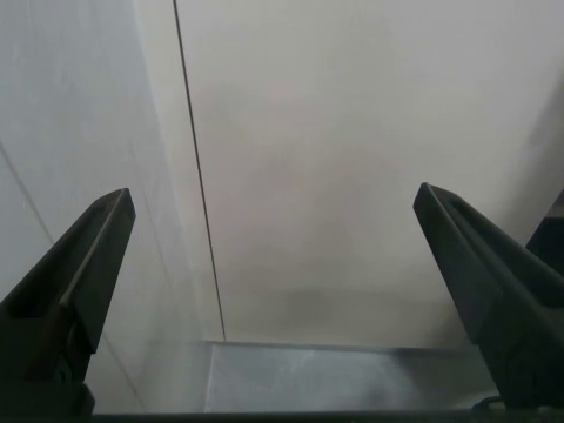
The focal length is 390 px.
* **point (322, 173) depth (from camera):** 0.40 m
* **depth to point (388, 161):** 0.39 m
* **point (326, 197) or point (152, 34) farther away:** Point (326, 197)
